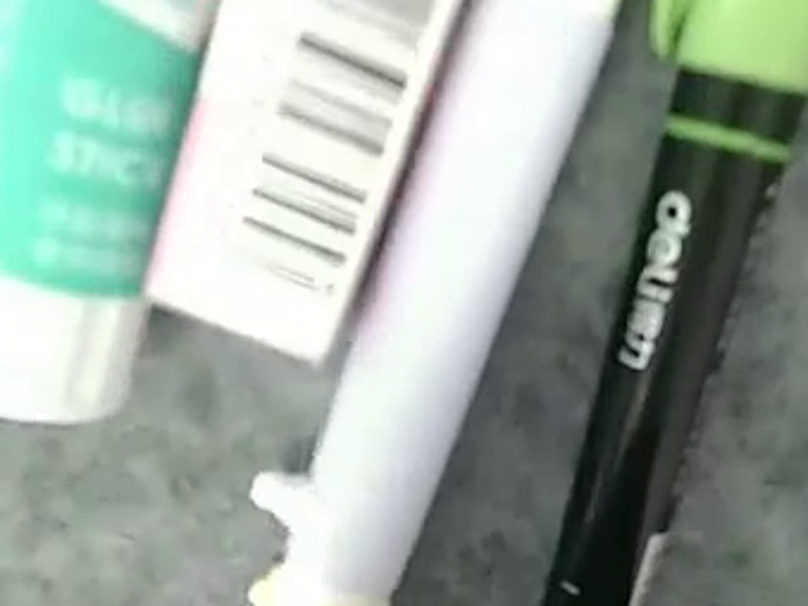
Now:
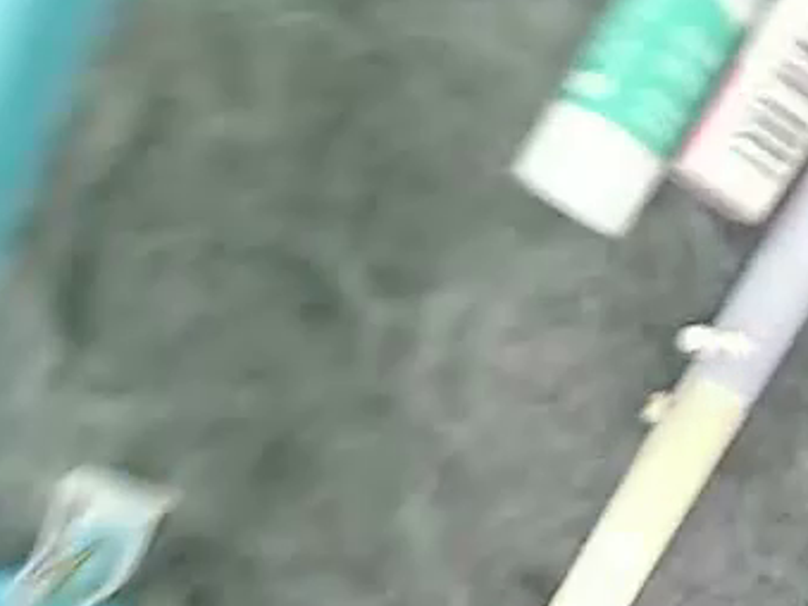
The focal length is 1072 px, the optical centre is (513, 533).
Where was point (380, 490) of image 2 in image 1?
out of view
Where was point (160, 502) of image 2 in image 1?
out of view
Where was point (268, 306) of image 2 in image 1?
out of view
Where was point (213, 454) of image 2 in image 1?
out of view
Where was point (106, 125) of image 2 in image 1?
out of view
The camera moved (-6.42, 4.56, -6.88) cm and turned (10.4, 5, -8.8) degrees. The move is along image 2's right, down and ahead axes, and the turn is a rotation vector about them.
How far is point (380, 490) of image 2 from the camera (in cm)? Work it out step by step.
Match in image 1: out of view, so can't triangulate
Depth ≈ 18.9 cm
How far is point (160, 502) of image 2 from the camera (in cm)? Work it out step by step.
Match in image 1: out of view, so can't triangulate
Depth ≈ 19.0 cm
